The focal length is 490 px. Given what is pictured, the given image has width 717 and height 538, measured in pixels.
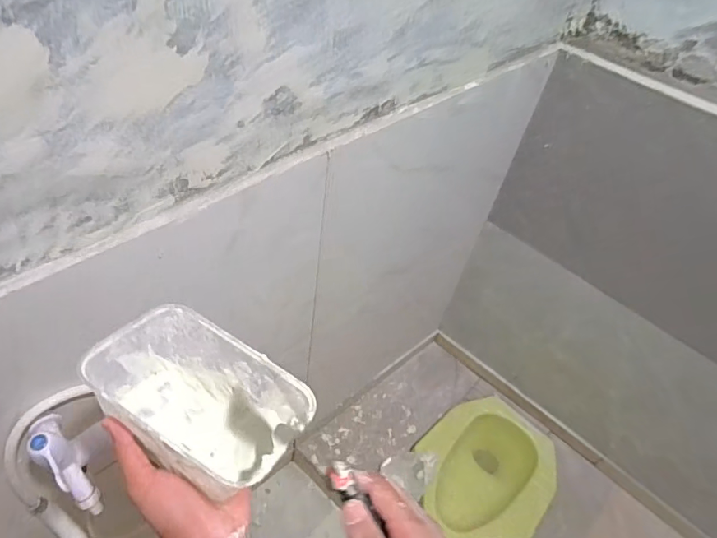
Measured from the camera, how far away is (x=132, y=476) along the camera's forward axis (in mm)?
367

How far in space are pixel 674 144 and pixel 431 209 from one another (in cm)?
49.5

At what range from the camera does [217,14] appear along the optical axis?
46.8cm

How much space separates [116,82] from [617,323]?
1.235 metres

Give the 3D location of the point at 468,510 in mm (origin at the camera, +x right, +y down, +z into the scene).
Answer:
(291, 651, 1341)

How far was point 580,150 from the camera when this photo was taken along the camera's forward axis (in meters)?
1.102

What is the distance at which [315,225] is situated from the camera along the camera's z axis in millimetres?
780

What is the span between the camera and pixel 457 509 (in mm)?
1338

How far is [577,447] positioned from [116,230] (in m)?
1.416

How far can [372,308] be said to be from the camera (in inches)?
56.14

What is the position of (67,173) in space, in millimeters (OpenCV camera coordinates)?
(-281, -91, 454)

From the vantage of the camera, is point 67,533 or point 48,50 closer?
point 48,50

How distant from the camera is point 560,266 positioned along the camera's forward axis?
130.3 centimetres

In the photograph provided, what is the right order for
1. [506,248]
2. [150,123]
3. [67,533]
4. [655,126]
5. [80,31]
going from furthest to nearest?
[506,248]
[655,126]
[67,533]
[150,123]
[80,31]

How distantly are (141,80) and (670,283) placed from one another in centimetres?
121.5

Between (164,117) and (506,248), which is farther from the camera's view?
(506,248)

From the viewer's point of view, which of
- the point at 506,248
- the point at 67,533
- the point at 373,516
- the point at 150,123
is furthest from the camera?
the point at 506,248

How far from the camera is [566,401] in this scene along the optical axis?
146.0cm

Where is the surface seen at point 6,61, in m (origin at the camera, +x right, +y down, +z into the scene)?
(-0.275, -0.162, 0.366)

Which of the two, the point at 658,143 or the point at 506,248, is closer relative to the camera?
the point at 658,143

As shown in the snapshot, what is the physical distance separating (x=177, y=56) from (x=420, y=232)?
91.0 centimetres

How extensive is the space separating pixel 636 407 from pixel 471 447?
0.443 meters

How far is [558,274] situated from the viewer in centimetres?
132.0
